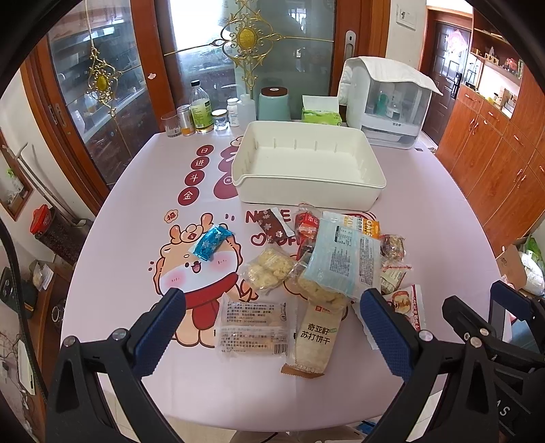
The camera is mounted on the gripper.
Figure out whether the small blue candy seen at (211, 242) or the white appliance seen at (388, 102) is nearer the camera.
The small blue candy

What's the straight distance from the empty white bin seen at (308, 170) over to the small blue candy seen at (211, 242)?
30.6 centimetres

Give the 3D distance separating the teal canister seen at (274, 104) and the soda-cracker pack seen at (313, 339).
64.2 centimetres

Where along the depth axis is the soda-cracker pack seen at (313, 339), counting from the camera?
27.7 centimetres

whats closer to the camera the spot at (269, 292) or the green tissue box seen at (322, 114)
The spot at (269, 292)

